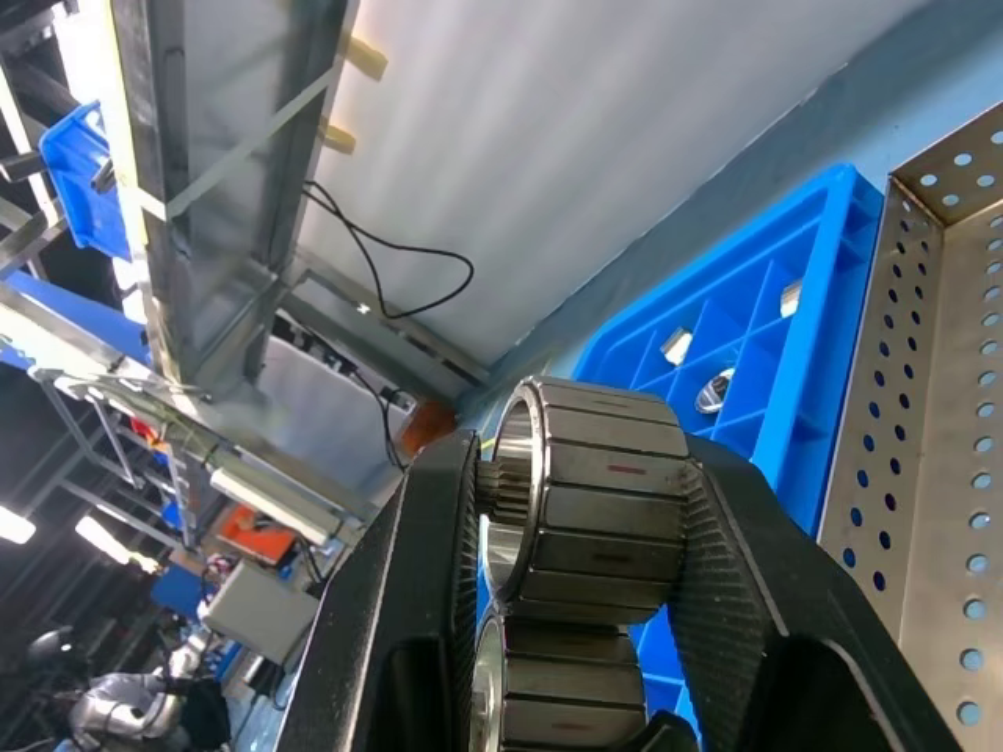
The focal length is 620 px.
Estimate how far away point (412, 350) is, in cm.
118.7
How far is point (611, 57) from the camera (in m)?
0.585
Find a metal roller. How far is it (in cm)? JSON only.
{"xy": [586, 481], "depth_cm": 8.2}
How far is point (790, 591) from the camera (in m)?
0.063
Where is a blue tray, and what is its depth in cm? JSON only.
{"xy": [778, 419], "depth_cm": 23.3}
